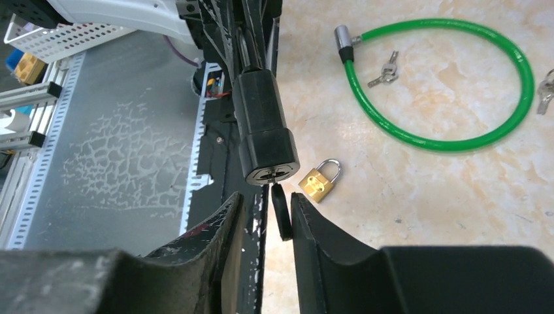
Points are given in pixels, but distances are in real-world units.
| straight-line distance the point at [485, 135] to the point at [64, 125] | 73.8 cm |
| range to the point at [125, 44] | 60.8 cm |
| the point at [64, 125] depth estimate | 58.8 cm |
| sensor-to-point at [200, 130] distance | 46.5 cm |
